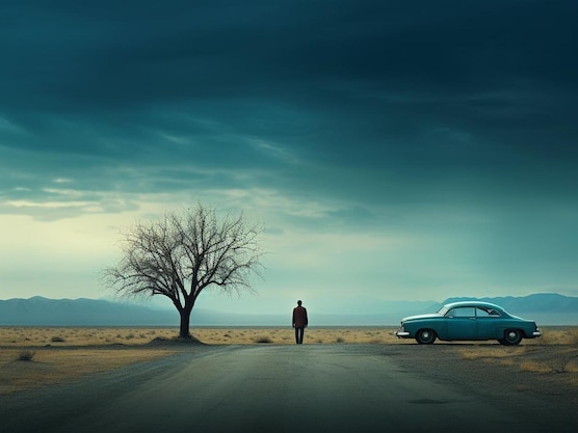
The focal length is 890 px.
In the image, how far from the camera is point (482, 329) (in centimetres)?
3592

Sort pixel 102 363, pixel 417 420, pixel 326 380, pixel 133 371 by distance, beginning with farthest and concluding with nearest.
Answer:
1. pixel 102 363
2. pixel 133 371
3. pixel 326 380
4. pixel 417 420

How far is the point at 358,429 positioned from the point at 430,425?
1.11 meters

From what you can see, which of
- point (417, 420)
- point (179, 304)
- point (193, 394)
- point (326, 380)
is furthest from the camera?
point (179, 304)

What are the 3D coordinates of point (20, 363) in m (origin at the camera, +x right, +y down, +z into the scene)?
(-8.54, 4.69, 28.36)

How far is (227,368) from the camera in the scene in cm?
2410

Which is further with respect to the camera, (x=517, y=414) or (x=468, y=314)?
(x=468, y=314)

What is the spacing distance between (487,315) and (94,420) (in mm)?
25629

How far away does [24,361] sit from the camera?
29.4 m

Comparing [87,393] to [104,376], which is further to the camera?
[104,376]

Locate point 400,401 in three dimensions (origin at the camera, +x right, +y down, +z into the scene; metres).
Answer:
(1.96, 3.25, 15.58)

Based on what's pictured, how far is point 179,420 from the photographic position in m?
13.1

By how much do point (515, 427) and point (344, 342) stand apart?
42365 mm

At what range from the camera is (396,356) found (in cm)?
3015

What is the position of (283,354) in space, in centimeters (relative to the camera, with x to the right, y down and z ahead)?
(-20, 478, 3071)

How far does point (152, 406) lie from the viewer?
48.8 feet

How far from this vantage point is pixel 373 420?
13.1m

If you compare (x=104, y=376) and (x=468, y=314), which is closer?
(x=104, y=376)

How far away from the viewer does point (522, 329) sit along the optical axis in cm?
3643

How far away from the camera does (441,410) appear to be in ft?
46.7

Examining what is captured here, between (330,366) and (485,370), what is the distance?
14.0 feet

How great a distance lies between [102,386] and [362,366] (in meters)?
8.41

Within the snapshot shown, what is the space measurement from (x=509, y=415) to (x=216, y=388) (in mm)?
6486
